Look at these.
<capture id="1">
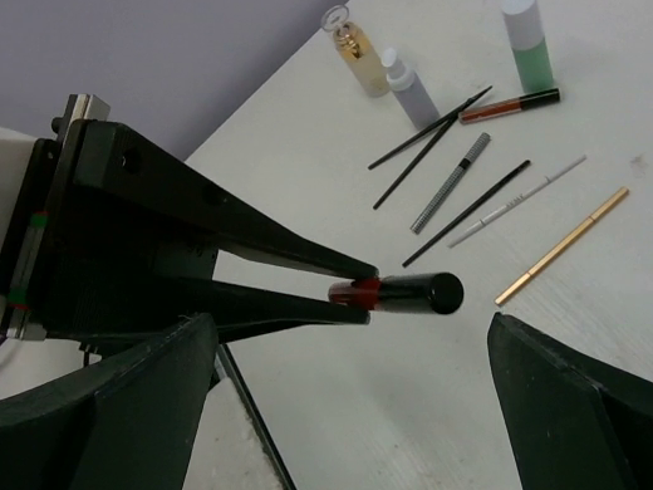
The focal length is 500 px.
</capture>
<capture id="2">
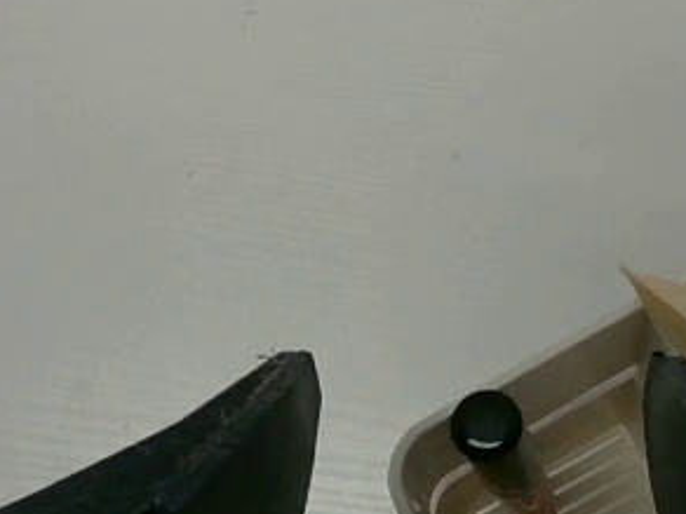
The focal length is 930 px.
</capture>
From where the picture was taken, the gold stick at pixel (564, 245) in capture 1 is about 42.9 centimetres away.
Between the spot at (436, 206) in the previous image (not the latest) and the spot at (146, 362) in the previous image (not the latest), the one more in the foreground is the spot at (146, 362) in the previous image (not the latest).
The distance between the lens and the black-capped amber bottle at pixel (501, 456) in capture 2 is 16.4 centimetres.
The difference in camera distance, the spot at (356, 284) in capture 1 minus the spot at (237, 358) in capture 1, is -35.4 centimetres.
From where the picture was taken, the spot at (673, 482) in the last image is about 12.2 centimetres away.
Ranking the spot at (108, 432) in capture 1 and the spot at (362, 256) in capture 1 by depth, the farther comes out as the spot at (362, 256) in capture 1.
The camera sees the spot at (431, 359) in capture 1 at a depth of 45.3 centimetres.
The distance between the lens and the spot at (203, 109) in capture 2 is 36.2 centimetres.
